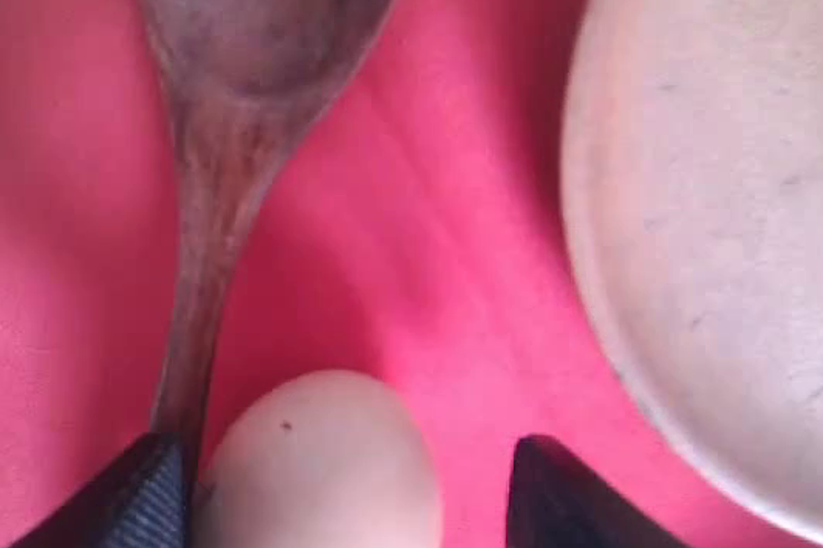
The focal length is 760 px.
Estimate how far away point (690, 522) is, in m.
0.143
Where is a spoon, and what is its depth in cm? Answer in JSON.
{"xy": [225, 169], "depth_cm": 12.1}
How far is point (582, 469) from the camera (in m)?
0.103
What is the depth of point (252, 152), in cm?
12.1
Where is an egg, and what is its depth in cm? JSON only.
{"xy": [317, 531], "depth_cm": 10.9}
